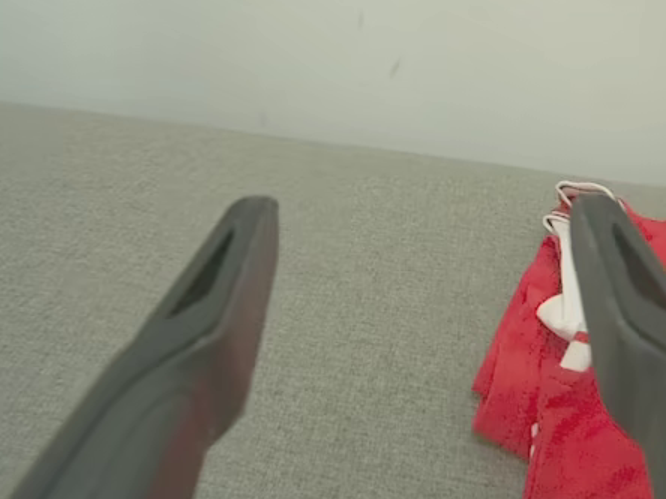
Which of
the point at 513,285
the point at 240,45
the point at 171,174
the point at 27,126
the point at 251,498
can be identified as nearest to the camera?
the point at 251,498

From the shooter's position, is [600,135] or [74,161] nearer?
[74,161]

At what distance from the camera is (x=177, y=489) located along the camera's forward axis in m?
0.081

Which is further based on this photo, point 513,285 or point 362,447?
point 513,285

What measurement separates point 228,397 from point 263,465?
181 mm

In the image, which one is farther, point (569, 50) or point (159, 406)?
point (569, 50)

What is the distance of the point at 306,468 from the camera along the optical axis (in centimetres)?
26.4

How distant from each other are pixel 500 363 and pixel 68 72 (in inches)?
21.82

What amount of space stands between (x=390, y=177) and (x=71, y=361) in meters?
0.207

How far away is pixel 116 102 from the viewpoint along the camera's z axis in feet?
2.301

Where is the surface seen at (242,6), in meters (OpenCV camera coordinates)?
(-0.077, -0.205, 0.621)

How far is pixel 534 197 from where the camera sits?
0.428 metres

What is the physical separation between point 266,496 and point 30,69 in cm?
56.9

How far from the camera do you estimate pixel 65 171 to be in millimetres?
428

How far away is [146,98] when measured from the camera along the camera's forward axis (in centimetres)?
69.2

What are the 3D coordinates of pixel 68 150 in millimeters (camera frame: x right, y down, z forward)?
(-152, -59, 451)

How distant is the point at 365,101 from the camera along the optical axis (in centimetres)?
64.4

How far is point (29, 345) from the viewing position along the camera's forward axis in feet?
1.018

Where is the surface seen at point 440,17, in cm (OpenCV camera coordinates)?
(8.7, -19.0, 58.4)

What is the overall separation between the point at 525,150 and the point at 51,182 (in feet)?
1.274

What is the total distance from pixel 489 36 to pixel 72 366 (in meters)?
0.420

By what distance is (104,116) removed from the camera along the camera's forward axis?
0.512 m

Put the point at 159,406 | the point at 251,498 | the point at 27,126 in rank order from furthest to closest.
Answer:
the point at 27,126, the point at 251,498, the point at 159,406
